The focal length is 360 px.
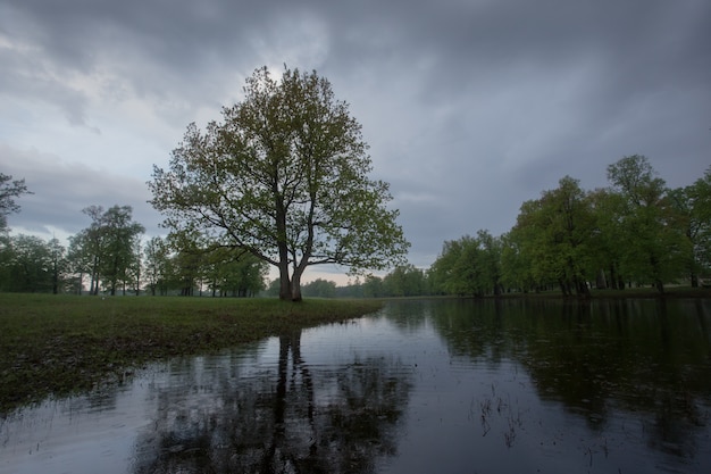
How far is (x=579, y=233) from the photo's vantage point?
5781 centimetres

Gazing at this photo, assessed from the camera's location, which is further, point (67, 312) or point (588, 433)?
point (67, 312)

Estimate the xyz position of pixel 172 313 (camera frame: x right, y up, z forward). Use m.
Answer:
(-11.97, -4.96, 23.20)

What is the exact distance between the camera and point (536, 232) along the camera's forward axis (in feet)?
208

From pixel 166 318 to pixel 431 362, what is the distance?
15614 mm

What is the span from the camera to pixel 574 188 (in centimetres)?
5731

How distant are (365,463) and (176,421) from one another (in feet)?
14.3

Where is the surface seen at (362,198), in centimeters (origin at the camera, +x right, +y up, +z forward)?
(67, 351, 3231)

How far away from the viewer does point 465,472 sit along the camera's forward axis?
5.40 meters

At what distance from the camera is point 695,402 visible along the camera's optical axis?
8.09m

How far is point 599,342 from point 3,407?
21102mm

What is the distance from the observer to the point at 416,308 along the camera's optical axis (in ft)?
184

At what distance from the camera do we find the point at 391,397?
9.23m

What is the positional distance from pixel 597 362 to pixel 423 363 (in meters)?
6.07

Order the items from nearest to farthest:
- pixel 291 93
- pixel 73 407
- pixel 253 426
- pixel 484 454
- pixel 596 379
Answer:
pixel 484 454
pixel 253 426
pixel 73 407
pixel 596 379
pixel 291 93

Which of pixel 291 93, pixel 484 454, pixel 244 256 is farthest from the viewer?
pixel 244 256

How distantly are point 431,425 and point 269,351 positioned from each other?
990 centimetres

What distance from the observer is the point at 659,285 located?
5275cm

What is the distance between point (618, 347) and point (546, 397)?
9.08 metres

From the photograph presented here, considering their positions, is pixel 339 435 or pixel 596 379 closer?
pixel 339 435

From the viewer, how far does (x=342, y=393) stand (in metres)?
9.48

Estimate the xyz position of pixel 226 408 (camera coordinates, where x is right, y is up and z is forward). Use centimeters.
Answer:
(-299, -398, 826)

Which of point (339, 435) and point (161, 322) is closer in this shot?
point (339, 435)
